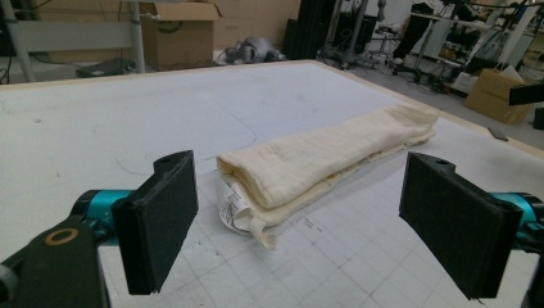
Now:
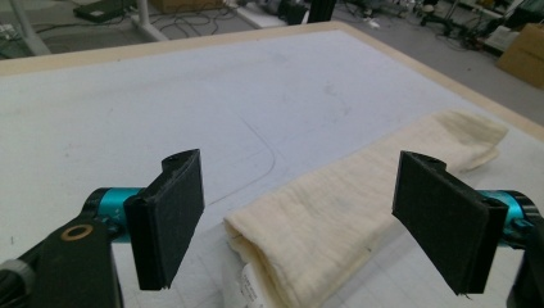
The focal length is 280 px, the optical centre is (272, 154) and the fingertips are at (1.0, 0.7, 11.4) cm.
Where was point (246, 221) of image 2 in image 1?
[233, 157]
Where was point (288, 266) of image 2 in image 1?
[264, 178]
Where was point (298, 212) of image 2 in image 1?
[272, 158]
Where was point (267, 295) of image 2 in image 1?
[248, 198]
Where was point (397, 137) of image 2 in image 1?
[352, 121]
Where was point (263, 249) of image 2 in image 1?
[245, 168]
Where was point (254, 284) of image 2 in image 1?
[239, 192]
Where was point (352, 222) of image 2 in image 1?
[313, 161]
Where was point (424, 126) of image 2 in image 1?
[375, 115]
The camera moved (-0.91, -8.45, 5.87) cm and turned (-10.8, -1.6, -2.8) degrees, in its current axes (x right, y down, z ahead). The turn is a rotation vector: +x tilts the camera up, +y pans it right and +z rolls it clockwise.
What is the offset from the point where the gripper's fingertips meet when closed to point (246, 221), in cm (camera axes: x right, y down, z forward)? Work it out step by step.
In image 1: (233, 157)
Lens distortion: small
With the camera's turn undone = (233, 157) rotated by (10.8, 1.6, 2.8) degrees = (242, 102)
Shift in y = 102 - 221 = -119 px
Pixels from centre = 102 - 154 = -52 px
Depth = (focal length · move down - pixels from centre · move ahead) / shift = (280 · (-8.45) - (-52) · 5.87) / (-119) = (-2366 - (-305.24)) / (-119) = -2060.76 / (-119) = 17.3 cm
Right of the camera = (x - centre x) · depth / focal length = (246 - 272) · 17.3 / 280 = -1.6 cm
Down from the camera = (y - centre y) · depth / focal length = (221 - 154) · 17.3 / 280 = 4.1 cm
Offset = (right, down, depth) - fingertips = (-1.6, 4.1, 17.3) - (1.0, 0.7, 11.4) = (-2.6, 3.4, 5.9) cm
Is that point where the fingertips would close? no
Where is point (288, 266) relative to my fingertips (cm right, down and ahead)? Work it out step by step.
In image 1: (264, 178)
Lens distortion: small
With the camera's turn undone = (264, 178) rotated by (10.8, 1.6, 2.8) degrees = (272, 125)
Shift in y = 125 - 266 = -141 px
Pixels from centre = 125 - 154 = -29 px
Depth = (focal length · move down - pixels from centre · move ahead) / shift = (280 · (-8.45) - (-29) · 5.87) / (-141) = (-2366 - (-170.23)) / (-141) = -2195.77 / (-141) = 15.6 cm
Right of the camera = (x - centre x) · depth / focal length = (288 - 272) · 15.6 / 280 = 0.9 cm
Down from the camera = (y - centre y) · depth / focal length = (266 - 154) · 15.6 / 280 = 6.2 cm
Offset = (right, down, depth) - fingertips = (0.9, 6.2, 15.6) - (1.0, 0.7, 11.4) = (-0.1, 5.5, 4.2) cm
Is that point where the fingertips would close? no
